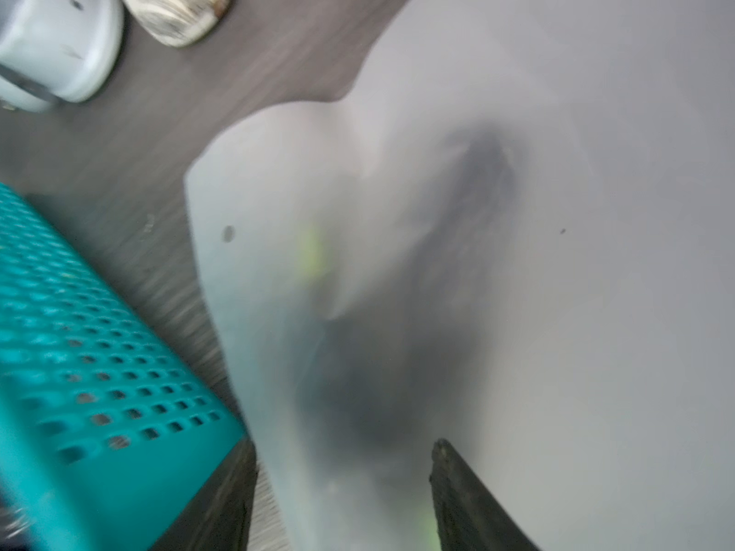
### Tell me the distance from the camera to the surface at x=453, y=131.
approximately 5.8 in

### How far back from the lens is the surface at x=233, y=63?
approximately 7.4 in

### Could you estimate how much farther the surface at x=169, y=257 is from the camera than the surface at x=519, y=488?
approximately 2.4 in

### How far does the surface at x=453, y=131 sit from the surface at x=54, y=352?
approximately 7.7 in

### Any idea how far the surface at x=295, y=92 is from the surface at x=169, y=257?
approximately 4.8 in

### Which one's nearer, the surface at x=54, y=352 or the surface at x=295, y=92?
the surface at x=54, y=352

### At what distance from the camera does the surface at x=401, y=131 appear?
approximately 6.1 in

